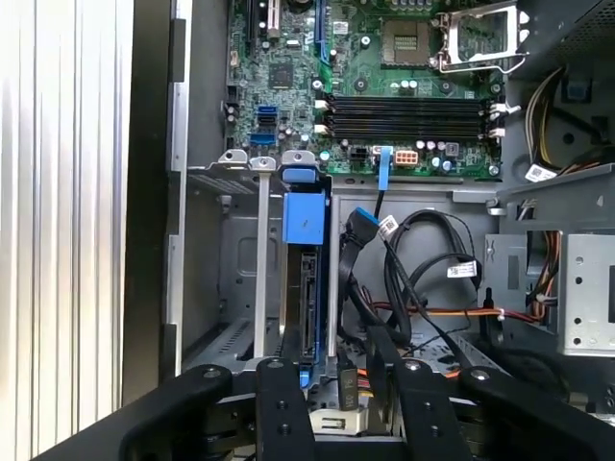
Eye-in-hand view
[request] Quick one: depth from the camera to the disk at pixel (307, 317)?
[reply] Approximately 204 mm.
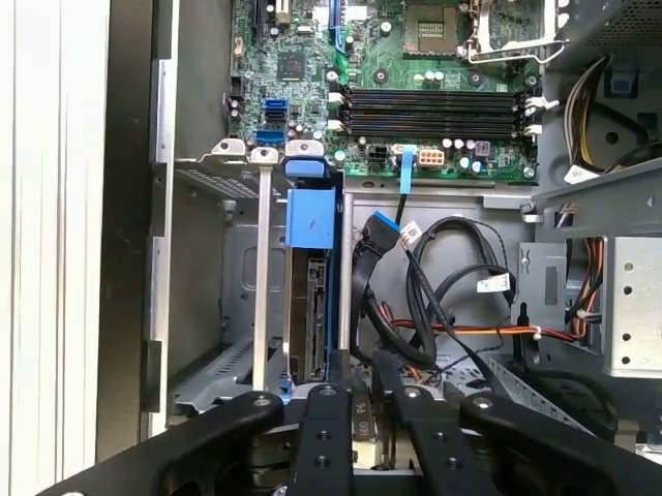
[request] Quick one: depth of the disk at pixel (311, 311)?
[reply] Approximately 190 mm.
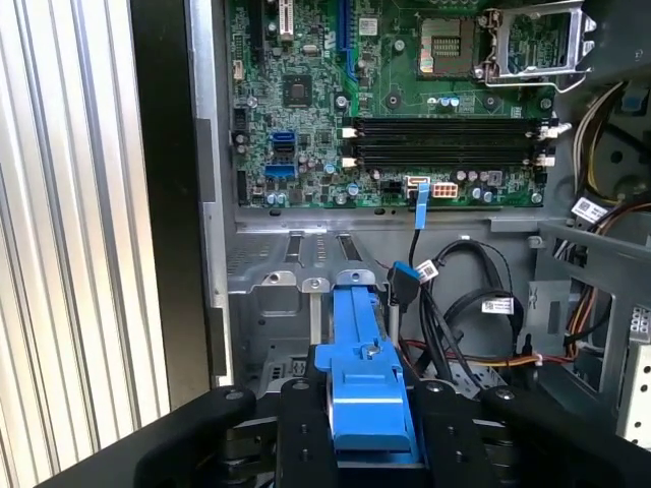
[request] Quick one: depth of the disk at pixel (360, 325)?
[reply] Approximately 154 mm.
